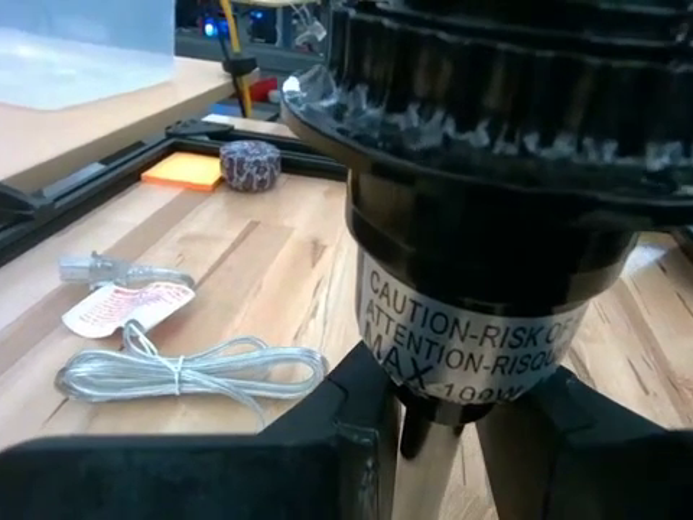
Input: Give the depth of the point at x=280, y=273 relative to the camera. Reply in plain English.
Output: The estimated depth of the point at x=280, y=273 from the camera is 328mm.
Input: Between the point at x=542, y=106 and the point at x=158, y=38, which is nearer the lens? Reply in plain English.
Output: Comparing the point at x=158, y=38 and the point at x=542, y=106, the smaller distance from the camera belongs to the point at x=542, y=106.
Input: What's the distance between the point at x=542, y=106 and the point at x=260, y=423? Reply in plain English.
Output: Measured point to point, the point at x=542, y=106 and the point at x=260, y=423 are 212mm apart.
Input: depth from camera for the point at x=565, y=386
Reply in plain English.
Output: The point at x=565, y=386 sits 69mm from the camera.
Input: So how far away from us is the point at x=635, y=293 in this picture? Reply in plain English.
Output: The z-distance from the camera to the point at x=635, y=293 is 337mm.
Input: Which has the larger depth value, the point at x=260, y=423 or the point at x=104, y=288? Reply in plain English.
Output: Depth comparison of the point at x=260, y=423 and the point at x=104, y=288: the farther is the point at x=104, y=288.
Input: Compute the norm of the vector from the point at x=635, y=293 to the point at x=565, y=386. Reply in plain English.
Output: The segment joining the point at x=635, y=293 and the point at x=565, y=386 has a length of 329mm.
